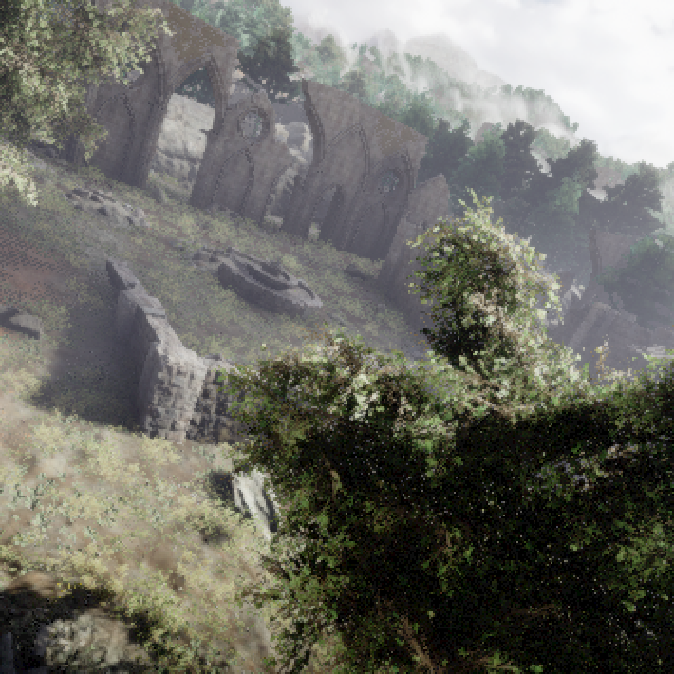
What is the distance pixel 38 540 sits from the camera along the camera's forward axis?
11874 millimetres

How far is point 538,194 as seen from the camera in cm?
8085

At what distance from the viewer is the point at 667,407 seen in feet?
18.6

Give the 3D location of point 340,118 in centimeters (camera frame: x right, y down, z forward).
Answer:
(14, -1453, 4448)

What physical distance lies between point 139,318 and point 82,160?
66.8 feet

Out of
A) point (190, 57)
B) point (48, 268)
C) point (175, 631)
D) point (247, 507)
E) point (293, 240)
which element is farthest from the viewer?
point (293, 240)

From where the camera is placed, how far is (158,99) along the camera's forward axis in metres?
37.3

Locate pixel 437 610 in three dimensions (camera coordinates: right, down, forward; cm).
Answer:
(92, 250, 526)

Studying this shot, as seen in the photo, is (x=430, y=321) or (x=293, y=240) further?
(x=293, y=240)

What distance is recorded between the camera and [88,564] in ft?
37.9

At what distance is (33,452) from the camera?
14.1 m

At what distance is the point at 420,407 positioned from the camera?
6880 mm

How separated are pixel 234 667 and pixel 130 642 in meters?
2.15

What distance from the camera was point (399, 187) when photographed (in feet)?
159

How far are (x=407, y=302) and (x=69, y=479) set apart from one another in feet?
97.2

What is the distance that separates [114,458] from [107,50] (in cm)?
1002

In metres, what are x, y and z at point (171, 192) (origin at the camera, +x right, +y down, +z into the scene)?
(-11.44, -9.61, 43.43)

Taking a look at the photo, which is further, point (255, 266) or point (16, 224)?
point (255, 266)

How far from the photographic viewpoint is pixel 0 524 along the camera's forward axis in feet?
38.6

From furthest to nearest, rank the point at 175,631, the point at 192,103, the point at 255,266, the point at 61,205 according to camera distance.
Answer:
the point at 192,103 → the point at 255,266 → the point at 61,205 → the point at 175,631

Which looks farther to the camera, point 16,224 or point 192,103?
point 192,103

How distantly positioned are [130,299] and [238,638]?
40.8ft

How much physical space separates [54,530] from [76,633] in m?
2.76
